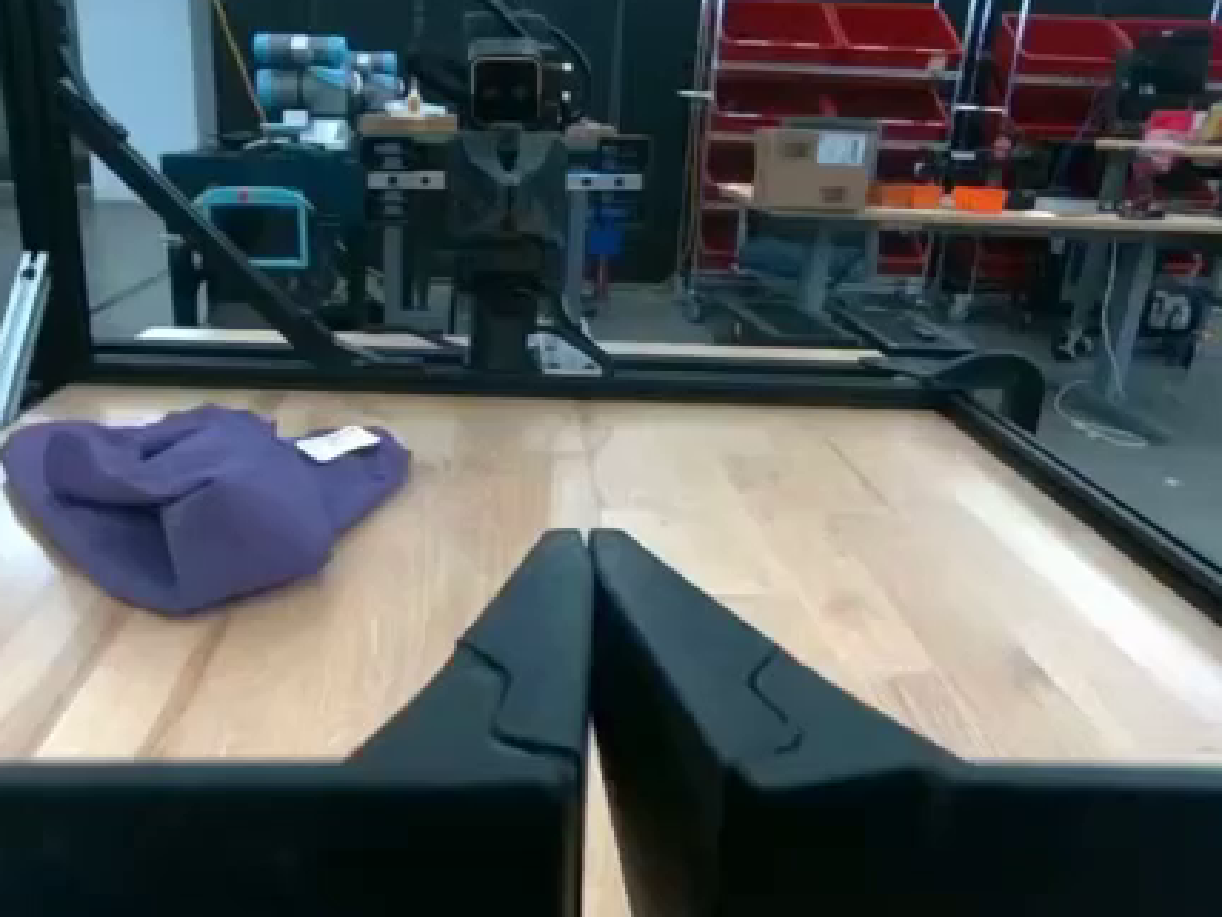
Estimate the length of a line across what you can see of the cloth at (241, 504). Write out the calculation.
Physical size ≈ 19.6 cm
Opposite edges: (39, 526), (394, 489)
Apparent size = √((394 - 39)² + (526 - 489)²) = 357 px
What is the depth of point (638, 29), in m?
3.782
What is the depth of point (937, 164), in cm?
287.3
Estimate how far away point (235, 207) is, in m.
2.428
